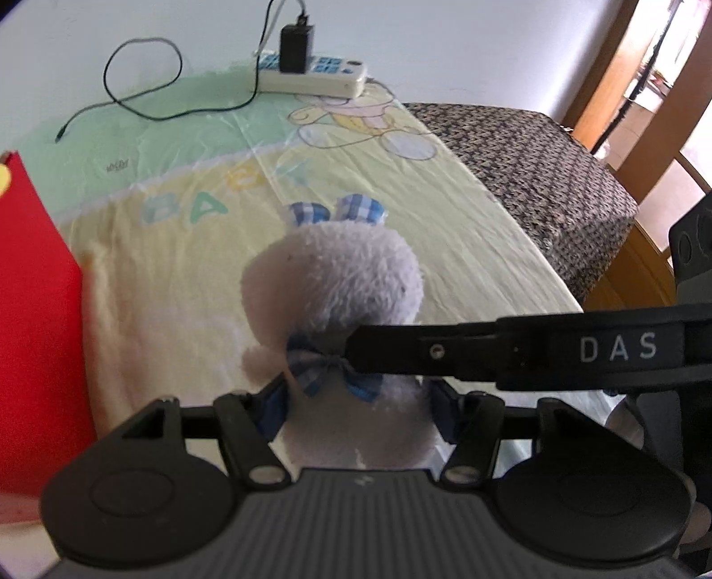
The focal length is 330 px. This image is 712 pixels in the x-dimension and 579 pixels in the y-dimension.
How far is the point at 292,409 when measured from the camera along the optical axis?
4.39 inches

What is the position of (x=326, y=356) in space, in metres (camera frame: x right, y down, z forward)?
(-0.009, 0.021, 0.102)

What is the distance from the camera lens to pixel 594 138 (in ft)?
3.40

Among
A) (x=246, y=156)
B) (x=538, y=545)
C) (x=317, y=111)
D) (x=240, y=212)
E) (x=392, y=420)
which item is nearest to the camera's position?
(x=538, y=545)

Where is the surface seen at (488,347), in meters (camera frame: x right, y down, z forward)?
(0.034, 0.015, 0.079)

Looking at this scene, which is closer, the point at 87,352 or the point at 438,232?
the point at 87,352

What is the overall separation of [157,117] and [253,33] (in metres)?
0.23

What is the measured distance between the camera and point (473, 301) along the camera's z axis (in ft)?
0.81

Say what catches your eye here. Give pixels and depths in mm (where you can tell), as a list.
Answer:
- loose black cable (142, 79)
- gingham bow (307, 362): 102 mm
- white power strip (312, 79): 378 mm
- black charger (296, 48): 334 mm

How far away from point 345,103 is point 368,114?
42mm

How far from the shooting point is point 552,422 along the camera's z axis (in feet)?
0.25

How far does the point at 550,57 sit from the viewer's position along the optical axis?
26.72 inches

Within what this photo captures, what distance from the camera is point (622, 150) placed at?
1115mm

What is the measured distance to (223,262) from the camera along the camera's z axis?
236mm

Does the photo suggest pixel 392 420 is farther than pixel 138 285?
No

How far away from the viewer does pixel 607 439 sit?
2.41 inches

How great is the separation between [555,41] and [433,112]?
0.50m

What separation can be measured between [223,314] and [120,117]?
1.264ft
